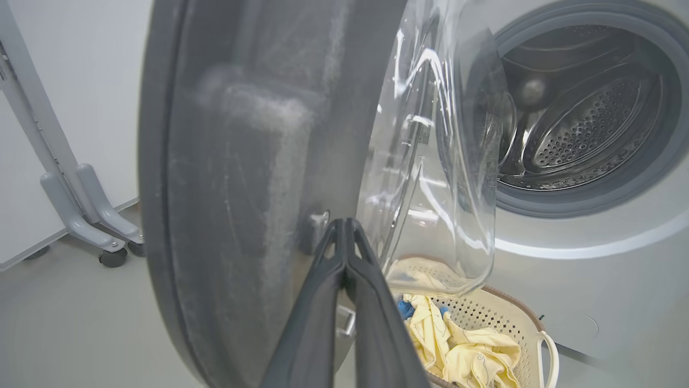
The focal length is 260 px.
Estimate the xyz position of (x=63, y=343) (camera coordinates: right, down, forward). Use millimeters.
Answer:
(-569, 312, 504)

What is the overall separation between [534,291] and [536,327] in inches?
3.06

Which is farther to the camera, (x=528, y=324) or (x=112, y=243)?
(x=112, y=243)

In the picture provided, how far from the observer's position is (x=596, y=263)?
0.435 meters

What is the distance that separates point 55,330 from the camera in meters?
0.523

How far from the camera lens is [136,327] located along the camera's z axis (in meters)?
0.546

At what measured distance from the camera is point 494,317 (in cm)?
53.2

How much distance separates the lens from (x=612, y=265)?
42.4cm

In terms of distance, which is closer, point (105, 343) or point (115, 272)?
point (105, 343)

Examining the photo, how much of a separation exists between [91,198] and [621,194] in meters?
1.206

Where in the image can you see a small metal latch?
[320,222]

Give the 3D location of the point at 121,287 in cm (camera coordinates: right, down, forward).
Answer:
(-53.8, 23.8, 62.5)

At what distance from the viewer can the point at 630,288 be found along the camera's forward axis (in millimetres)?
424

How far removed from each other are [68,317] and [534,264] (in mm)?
977

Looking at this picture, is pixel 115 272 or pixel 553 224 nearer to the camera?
pixel 553 224

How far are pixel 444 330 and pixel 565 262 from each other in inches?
10.02

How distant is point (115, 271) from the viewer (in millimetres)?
667

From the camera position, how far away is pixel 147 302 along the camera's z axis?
0.600 m
